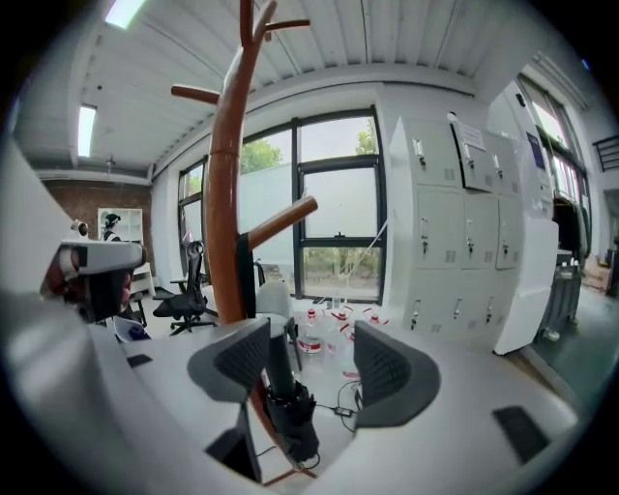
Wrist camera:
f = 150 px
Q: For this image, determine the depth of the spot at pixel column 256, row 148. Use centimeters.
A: 171.3 centimeters.
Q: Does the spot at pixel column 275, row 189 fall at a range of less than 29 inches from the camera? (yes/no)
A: No.
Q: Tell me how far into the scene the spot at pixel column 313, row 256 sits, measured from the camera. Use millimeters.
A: 1683 millimeters.
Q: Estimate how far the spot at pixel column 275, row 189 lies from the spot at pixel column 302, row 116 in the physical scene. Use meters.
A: 0.989 meters.
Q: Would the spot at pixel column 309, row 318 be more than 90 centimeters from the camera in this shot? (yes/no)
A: Yes.
